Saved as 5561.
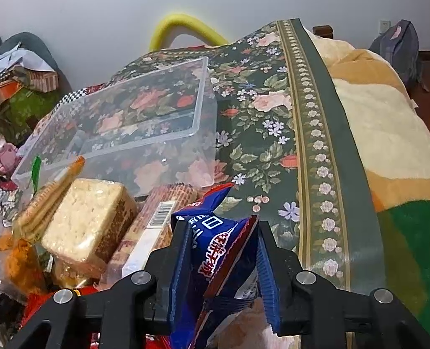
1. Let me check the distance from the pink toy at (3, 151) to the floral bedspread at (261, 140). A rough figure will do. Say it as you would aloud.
One hundred sixteen centimetres
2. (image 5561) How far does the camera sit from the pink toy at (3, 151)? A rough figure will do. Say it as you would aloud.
Eighty-seven centimetres
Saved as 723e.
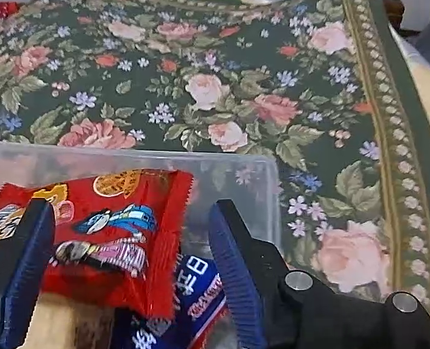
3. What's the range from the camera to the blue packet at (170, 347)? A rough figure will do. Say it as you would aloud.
Seventeen centimetres
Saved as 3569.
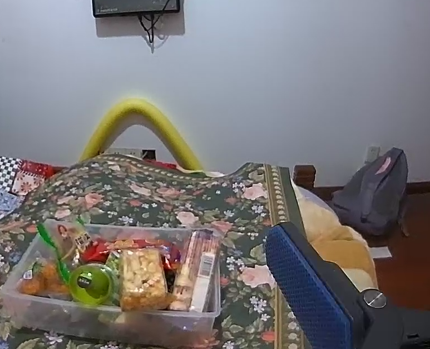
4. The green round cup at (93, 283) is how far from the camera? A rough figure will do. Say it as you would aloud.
Thirty-four centimetres
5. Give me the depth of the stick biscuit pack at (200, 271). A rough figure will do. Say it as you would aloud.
Forty centimetres
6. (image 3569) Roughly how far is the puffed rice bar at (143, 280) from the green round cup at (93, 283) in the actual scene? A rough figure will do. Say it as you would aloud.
Five centimetres
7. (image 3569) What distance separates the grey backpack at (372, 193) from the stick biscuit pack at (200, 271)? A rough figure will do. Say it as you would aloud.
One hundred thirty centimetres
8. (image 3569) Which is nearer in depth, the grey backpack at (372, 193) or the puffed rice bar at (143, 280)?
The puffed rice bar
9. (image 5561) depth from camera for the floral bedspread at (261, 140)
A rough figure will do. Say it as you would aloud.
Twenty-eight centimetres
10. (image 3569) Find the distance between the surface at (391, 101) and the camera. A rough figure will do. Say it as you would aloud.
One hundred sixty-five centimetres
